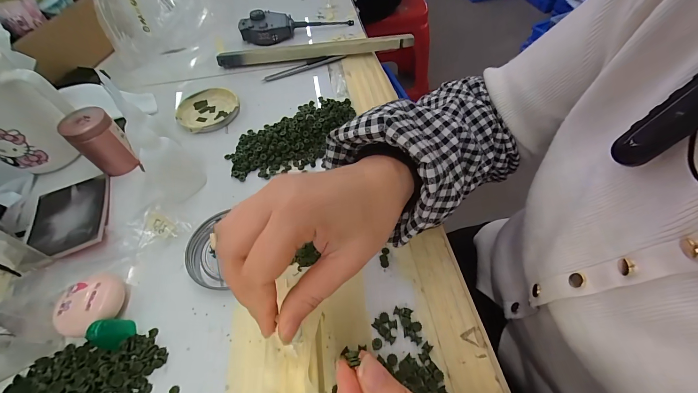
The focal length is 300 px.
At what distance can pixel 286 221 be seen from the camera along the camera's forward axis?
154 mm

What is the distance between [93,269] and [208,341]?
0.441 ft

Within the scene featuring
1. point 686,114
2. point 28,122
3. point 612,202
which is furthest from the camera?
point 28,122

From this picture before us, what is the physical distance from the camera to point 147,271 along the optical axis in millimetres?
266

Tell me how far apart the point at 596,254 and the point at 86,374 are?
1.219ft

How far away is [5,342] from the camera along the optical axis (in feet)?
0.733

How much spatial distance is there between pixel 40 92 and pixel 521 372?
0.573 meters

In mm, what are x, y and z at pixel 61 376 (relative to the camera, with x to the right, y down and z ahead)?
(-208, 130, 215)

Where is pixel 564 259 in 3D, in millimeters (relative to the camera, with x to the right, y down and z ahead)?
(161, 47, 221)

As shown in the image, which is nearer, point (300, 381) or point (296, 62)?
point (300, 381)

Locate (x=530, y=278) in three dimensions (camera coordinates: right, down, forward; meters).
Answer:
(0.155, 0.070, 0.254)

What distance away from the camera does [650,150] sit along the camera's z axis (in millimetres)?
167

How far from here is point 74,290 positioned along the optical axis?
239mm

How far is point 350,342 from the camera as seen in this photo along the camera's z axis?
22.8 centimetres

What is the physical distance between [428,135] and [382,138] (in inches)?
1.92

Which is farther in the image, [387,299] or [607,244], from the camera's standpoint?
[387,299]

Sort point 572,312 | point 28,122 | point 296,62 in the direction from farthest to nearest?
point 296,62 → point 28,122 → point 572,312

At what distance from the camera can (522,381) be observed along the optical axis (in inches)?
12.45

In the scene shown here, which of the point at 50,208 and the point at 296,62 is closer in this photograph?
the point at 50,208

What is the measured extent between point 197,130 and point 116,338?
0.242 m

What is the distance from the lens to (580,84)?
0.228 metres

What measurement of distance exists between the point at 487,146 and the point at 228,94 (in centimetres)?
33.9

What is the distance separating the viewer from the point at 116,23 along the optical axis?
457 millimetres
